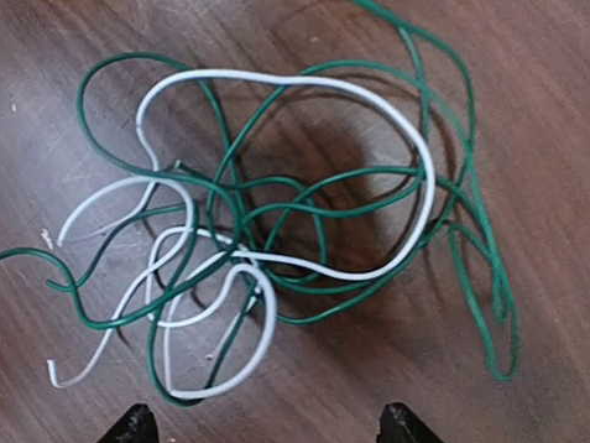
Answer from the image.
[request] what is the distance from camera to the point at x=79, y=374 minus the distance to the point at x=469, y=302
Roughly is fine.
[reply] 2 centimetres
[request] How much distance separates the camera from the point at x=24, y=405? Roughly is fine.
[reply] 17 centimetres
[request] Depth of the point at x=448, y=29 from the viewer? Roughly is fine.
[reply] 13 centimetres
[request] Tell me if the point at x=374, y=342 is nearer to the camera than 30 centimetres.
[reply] yep
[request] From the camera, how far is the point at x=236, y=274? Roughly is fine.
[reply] 15 centimetres
